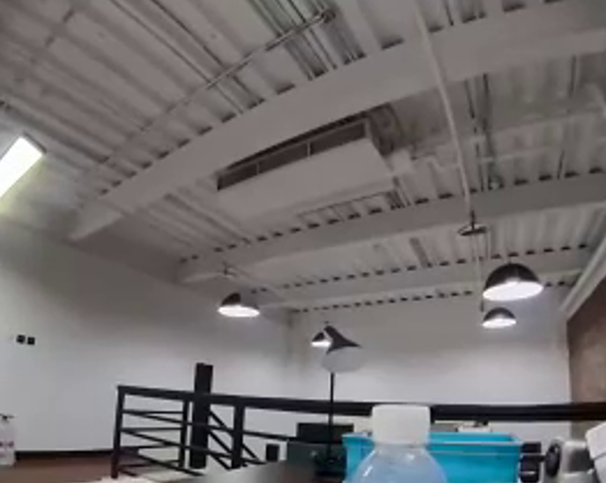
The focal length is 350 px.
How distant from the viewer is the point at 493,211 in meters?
3.21

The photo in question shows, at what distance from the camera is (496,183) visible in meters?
3.21

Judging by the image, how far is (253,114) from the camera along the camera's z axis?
239.6 centimetres

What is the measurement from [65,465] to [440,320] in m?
5.24

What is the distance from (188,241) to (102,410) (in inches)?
92.96

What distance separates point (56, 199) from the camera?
3232 millimetres

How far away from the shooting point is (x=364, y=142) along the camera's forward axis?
237.4cm

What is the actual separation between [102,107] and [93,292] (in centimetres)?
224.0

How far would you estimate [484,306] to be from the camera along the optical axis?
4.99m

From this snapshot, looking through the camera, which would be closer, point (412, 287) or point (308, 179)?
point (308, 179)

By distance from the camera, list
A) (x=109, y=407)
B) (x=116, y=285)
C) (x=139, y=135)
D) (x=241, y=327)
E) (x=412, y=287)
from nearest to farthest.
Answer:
(x=139, y=135), (x=109, y=407), (x=116, y=285), (x=412, y=287), (x=241, y=327)

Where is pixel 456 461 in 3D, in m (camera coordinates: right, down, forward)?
(0.391, 0.496, 0.716)

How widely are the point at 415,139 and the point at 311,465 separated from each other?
2398 millimetres

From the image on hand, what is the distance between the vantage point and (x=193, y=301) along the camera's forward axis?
4863 mm

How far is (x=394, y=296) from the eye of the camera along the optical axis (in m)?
5.24

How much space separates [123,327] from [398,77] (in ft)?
12.34

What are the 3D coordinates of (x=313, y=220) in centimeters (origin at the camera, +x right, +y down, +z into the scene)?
(11.5, -22.8, 392.0)

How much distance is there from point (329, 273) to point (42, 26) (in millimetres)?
4436

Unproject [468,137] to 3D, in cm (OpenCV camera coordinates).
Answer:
(112.7, -73.3, 241.2)

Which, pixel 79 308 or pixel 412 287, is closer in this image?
pixel 79 308

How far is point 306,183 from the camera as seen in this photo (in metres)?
2.77

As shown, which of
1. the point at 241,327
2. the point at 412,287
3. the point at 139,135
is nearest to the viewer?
the point at 139,135
